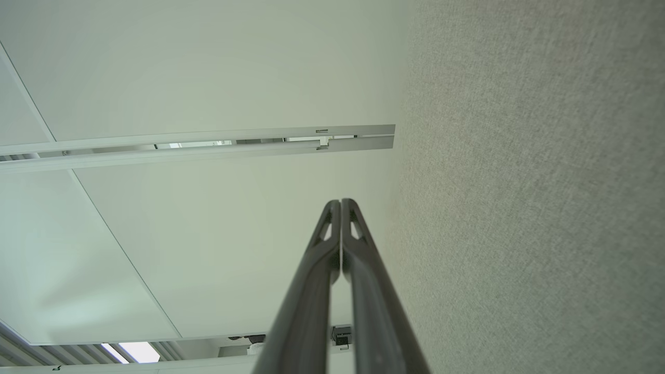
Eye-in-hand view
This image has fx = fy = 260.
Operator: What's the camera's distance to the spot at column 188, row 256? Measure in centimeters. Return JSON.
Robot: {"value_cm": 97.6}
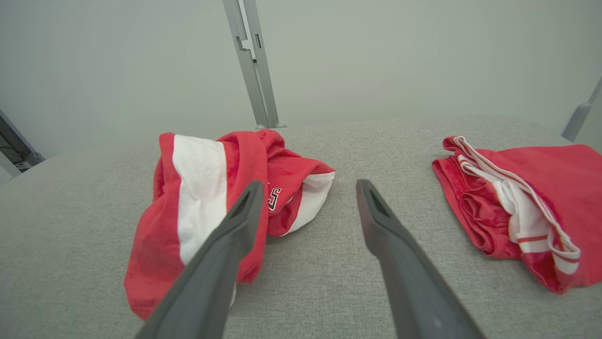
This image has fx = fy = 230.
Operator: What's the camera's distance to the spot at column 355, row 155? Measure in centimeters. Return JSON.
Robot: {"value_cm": 33.6}
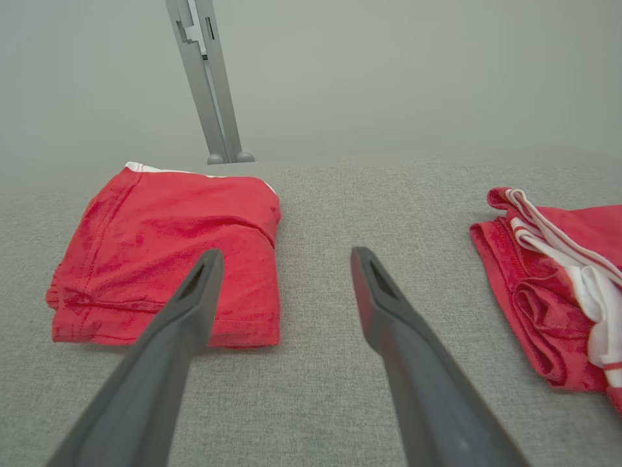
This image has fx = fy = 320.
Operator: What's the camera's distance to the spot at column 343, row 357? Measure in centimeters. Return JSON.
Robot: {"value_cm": 20.2}
